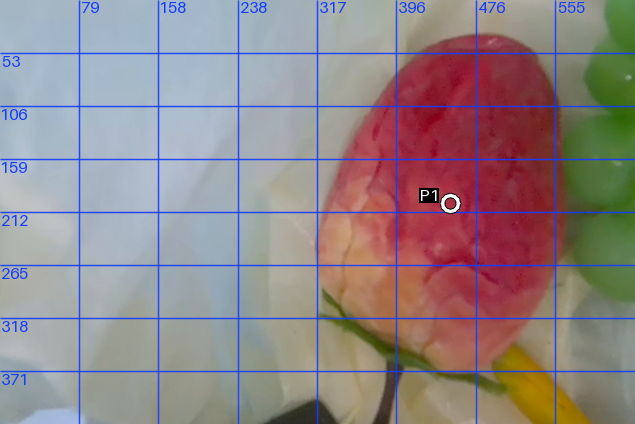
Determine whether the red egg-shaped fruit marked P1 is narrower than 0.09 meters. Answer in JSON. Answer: {"result": true}
